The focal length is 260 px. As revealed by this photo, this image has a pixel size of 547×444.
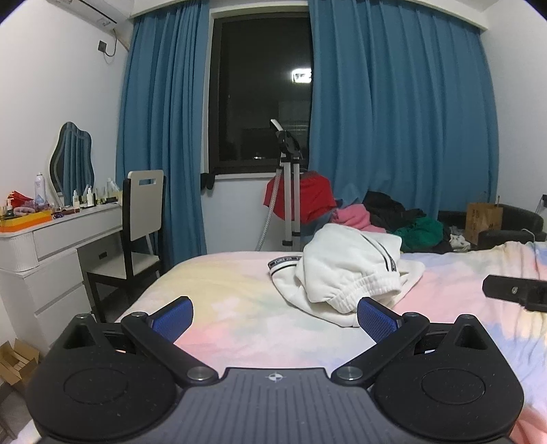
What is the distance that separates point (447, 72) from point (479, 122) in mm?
492

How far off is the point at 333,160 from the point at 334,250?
1321mm

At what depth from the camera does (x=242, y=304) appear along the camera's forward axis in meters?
0.523

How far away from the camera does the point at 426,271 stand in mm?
645

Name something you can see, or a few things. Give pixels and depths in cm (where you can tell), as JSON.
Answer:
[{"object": "white dresser", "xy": [51, 252]}, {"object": "crumpled white garment", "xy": [345, 273], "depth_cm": 46.4}, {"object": "garment steamer stand", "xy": [289, 184], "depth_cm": 123.7}, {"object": "pastel bedspread", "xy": [239, 307], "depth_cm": 51.3}, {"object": "paper bag", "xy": [483, 222], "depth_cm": 132.7}]

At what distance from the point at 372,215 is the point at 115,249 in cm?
191.5

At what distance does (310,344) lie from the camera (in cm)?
38.0

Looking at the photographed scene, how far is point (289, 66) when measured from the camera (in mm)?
1665

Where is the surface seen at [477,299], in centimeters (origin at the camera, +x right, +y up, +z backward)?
(51.5, -15.9, -48.4)

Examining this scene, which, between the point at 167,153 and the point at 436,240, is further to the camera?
the point at 167,153

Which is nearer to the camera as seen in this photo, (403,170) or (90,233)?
(90,233)

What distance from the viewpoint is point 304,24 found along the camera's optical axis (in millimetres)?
1547

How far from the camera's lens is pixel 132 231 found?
3.835 feet

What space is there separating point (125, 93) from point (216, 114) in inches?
33.22

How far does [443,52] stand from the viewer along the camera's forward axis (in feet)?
4.304

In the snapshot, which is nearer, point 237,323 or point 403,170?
point 237,323

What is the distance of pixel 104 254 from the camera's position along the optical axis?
5.187ft

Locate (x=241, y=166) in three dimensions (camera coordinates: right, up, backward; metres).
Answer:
(-0.260, 0.537, -1.873)
